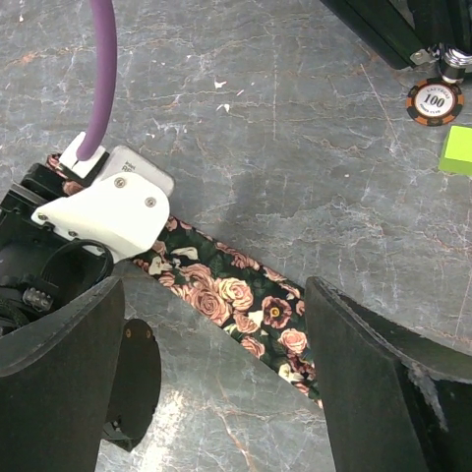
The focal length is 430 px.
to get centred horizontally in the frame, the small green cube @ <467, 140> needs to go left.
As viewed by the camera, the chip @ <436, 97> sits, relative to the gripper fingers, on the right.
